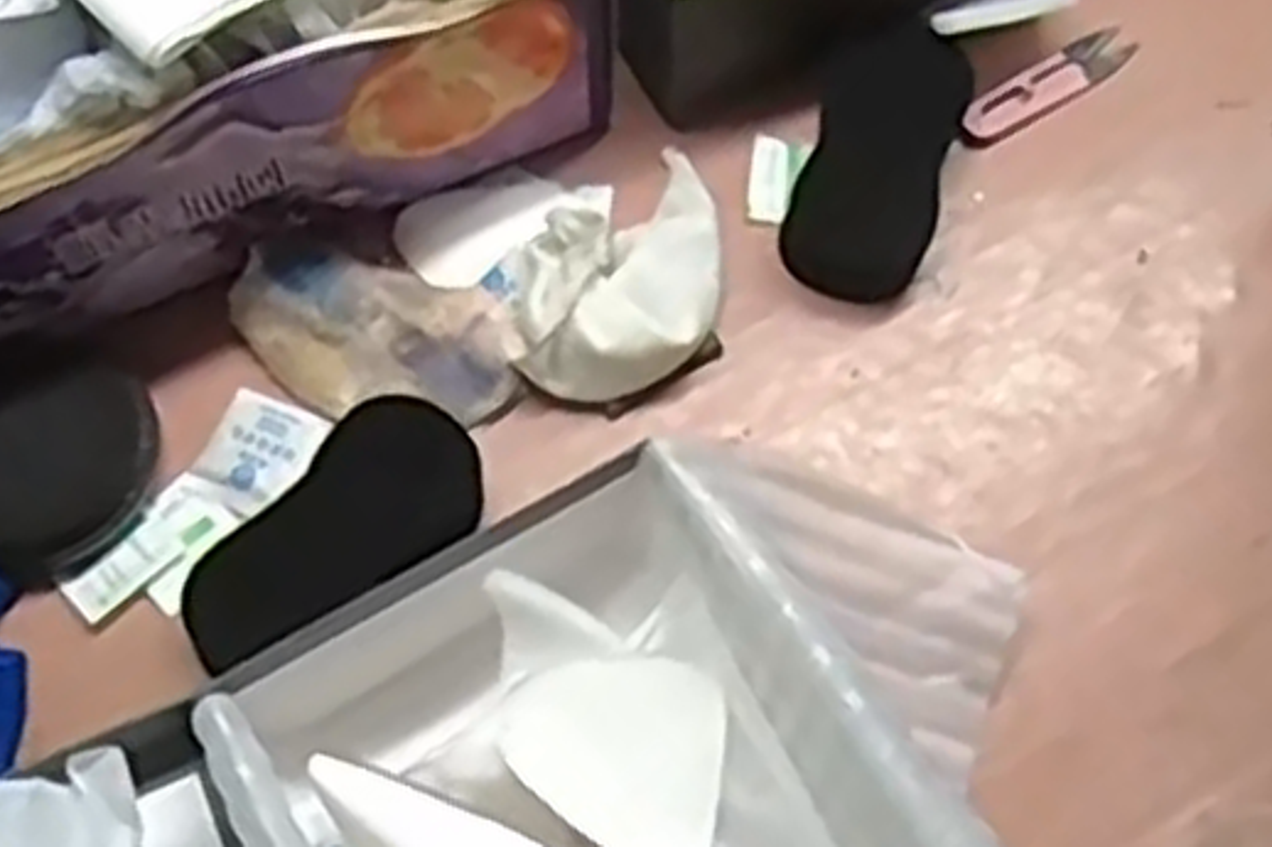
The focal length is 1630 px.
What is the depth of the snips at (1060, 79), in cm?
77.6
